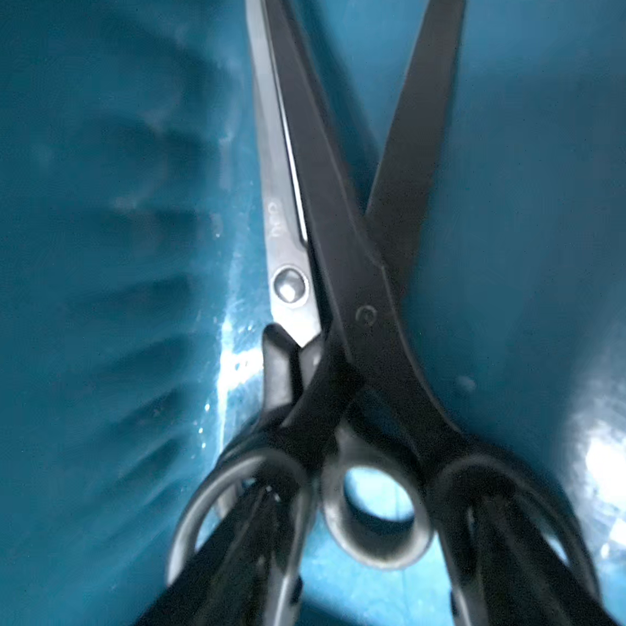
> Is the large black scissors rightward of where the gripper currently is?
Yep
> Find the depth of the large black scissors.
7.9 centimetres
